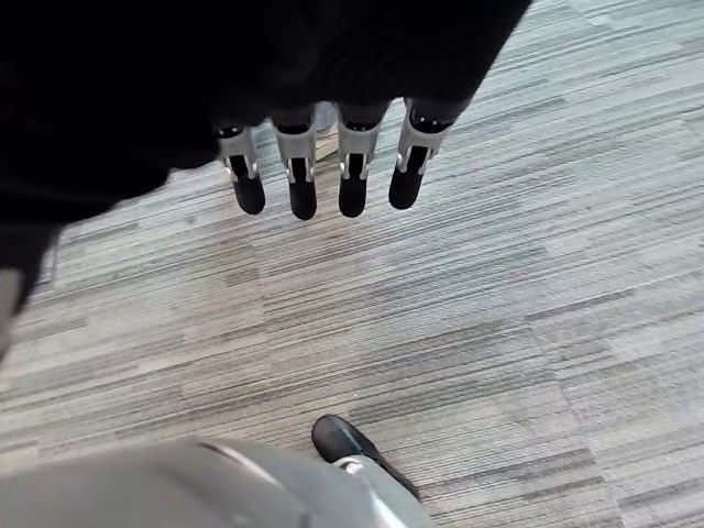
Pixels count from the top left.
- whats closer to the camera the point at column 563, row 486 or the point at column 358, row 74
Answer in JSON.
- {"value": "point at column 358, row 74"}
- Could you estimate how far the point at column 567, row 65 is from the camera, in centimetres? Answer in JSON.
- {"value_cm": 70.3}
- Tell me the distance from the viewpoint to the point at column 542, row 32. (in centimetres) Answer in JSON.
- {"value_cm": 74.5}
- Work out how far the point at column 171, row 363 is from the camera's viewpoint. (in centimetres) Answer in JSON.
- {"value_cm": 59.5}
